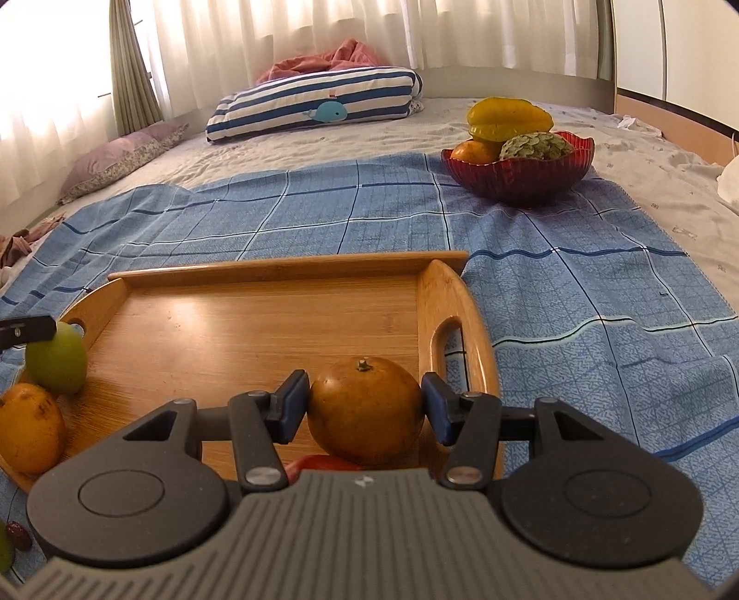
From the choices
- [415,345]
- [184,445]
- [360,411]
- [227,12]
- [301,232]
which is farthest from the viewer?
[227,12]

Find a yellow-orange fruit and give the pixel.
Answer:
(28, 434)

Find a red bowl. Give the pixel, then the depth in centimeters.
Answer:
(517, 180), 34.7 centimeters

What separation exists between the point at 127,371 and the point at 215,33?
1.640 metres

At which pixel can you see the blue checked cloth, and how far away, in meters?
[578,286], 0.232 meters

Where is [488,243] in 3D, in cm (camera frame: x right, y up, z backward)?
(11.4, 4.6, -30.4)

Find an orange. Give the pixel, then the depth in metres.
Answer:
[365,416], 0.112 metres

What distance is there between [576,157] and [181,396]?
439mm

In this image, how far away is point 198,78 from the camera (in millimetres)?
1280

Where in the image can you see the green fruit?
[56, 365]

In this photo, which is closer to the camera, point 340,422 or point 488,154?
point 340,422

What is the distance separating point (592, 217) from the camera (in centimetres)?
32.7

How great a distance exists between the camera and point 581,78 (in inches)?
43.48

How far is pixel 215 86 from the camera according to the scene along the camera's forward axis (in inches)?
51.66

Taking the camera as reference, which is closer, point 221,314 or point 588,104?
point 221,314

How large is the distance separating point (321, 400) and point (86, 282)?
1.352ft

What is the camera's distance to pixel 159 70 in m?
1.222

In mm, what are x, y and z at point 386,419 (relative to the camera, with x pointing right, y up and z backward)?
(7, -43, -112)

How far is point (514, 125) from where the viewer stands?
37.8cm

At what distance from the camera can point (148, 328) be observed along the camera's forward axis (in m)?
0.253

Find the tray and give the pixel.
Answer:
[287, 268]

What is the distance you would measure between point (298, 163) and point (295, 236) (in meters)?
0.327

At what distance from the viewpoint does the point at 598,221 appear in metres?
0.318
